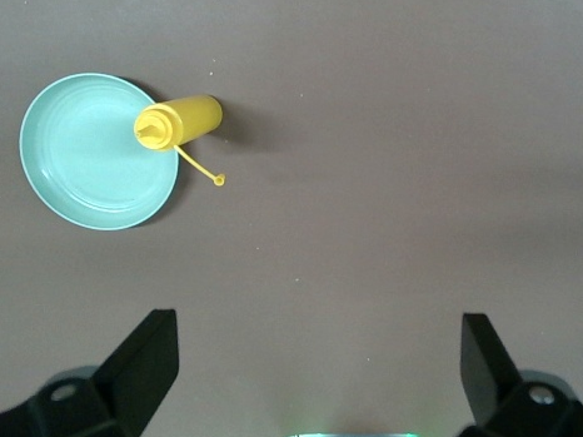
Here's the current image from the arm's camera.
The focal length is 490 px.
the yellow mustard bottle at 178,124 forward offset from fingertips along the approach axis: 30.6 centimeters.
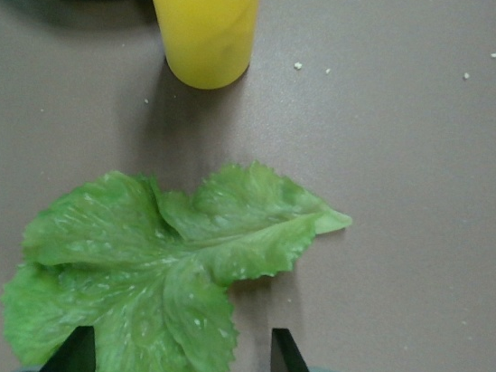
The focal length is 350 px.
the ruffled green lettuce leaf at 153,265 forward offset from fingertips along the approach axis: 0.5 centimeters.
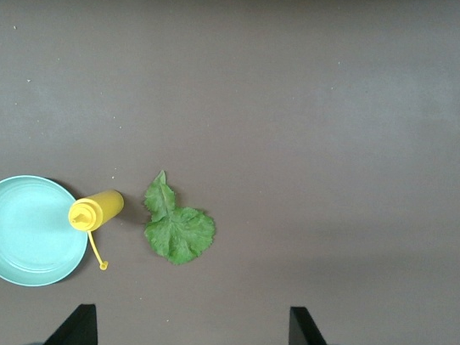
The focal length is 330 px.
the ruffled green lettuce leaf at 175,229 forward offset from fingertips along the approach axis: 43.0 centimeters.
